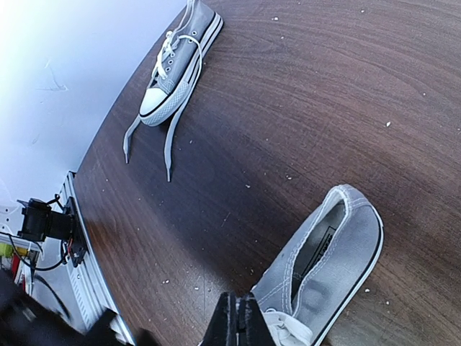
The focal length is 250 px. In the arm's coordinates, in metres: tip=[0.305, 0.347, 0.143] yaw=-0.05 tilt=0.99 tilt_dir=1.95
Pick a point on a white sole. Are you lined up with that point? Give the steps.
White sole: at (215, 28)
Spot straight below the gripper: (292, 292)
Error right in the picture ≈ -0.099 m
Error up in the picture ≈ 0.415 m
Picture right, in the arm's axes = (cos(yaw), sin(yaw)) = (cos(-0.05), sin(-0.05)) = (0.999, -0.050)
Picture up, in the arm's axes = (-sin(yaw), cos(yaw)) = (0.050, 0.999)
Move = error right × picture right + error up × picture up = -0.099 × (0.999, -0.050) + 0.415 × (0.050, 0.999) = (-0.078, 0.420) m
New position = tip + move = (0.305, 0.347) + (-0.078, 0.420) = (0.227, 0.767) m
Length of the move = √((-0.078)² + 0.420²) = 0.427 m
Lined up (within 0.02 m)? 0.427 ≥ 0.02, so no
